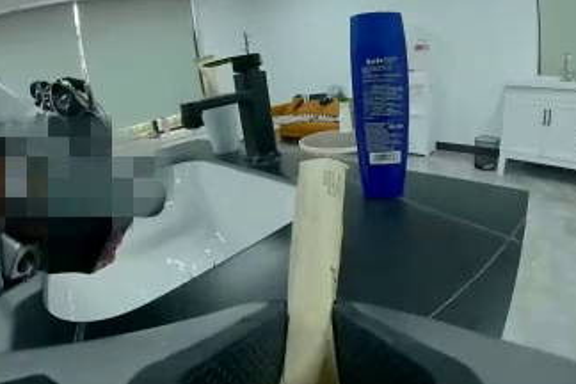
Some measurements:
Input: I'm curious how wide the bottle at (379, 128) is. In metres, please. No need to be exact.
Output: 0.05
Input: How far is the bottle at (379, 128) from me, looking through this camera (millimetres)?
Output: 254
